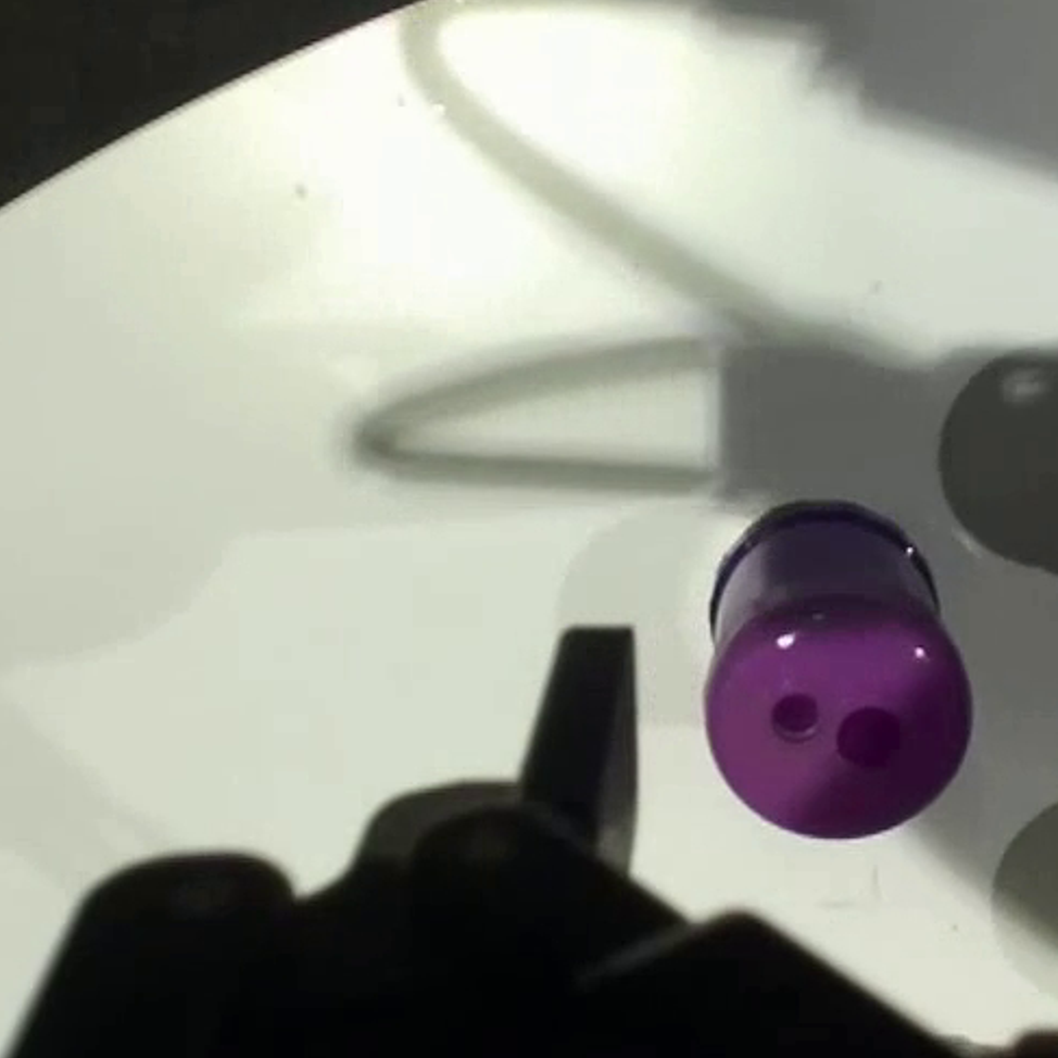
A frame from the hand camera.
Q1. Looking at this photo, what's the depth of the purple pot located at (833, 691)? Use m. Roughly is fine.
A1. Around 0.25 meters

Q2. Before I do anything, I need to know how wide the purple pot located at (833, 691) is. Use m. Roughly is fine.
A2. Around 0.04 meters

